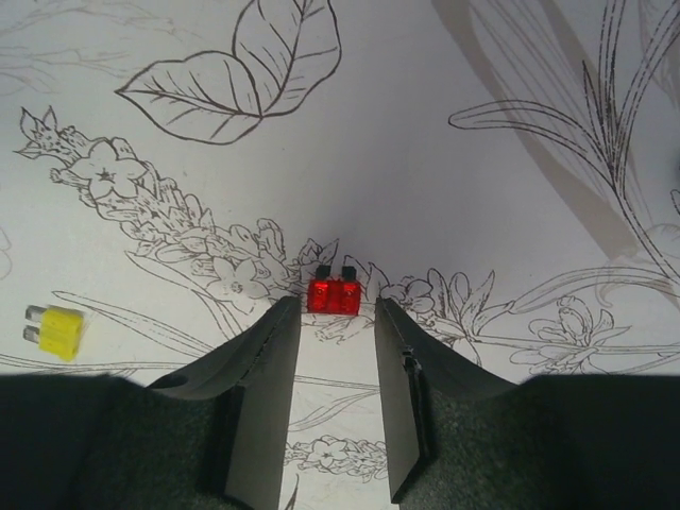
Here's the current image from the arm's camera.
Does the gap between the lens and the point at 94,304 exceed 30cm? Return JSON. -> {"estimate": false}
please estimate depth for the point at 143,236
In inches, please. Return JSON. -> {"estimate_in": 5.4}
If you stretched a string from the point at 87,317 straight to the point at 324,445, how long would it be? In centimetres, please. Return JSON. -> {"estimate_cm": 11.1}
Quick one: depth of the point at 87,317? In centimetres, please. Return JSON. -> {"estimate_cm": 15.1}
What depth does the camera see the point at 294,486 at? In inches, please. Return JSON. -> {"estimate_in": 7.8}
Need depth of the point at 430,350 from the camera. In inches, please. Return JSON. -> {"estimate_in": 3.8}
